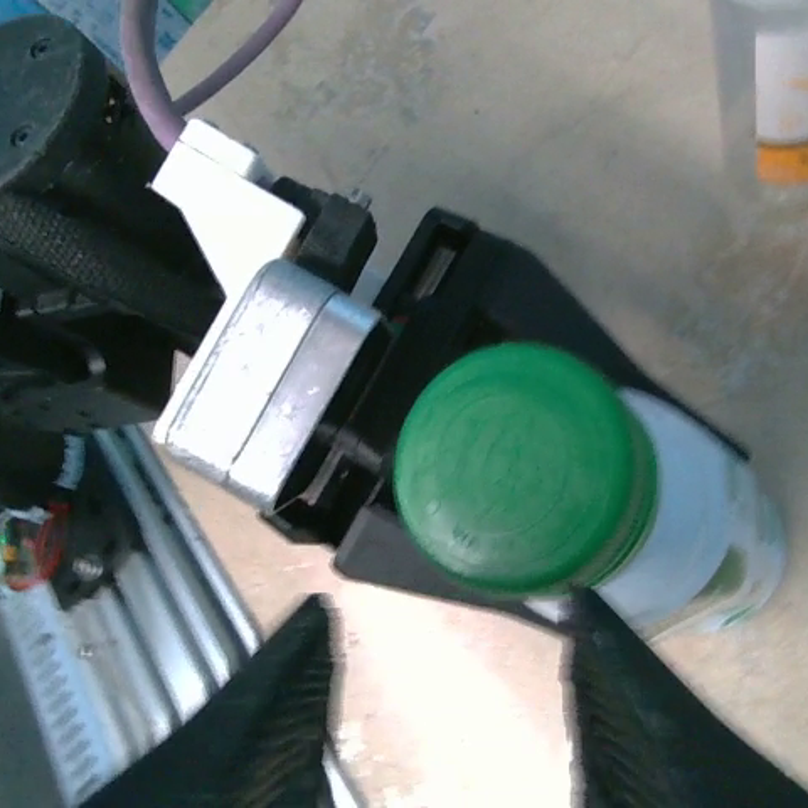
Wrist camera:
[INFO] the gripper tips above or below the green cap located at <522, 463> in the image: below
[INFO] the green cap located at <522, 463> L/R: right
